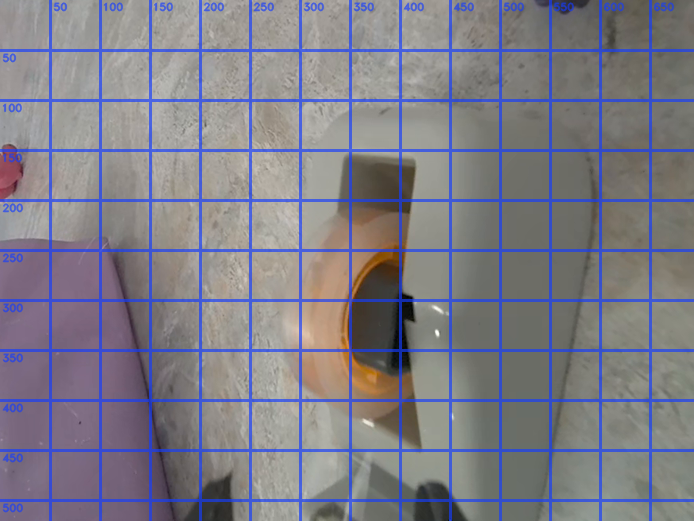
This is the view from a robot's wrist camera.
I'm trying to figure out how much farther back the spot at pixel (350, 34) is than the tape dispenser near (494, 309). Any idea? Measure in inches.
By about 3.1 inches.
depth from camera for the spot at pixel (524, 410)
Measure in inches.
It's 5.3 inches away.
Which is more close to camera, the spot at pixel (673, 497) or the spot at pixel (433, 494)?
The spot at pixel (433, 494), it seems.
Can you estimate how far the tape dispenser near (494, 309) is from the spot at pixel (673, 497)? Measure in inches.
Looks like 2.3 inches.
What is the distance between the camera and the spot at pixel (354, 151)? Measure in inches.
5.0 inches.
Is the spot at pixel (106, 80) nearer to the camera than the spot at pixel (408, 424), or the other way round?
The spot at pixel (408, 424) is closer to the camera.
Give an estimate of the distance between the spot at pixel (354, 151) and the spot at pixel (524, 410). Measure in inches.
The distance is about 2.8 inches.
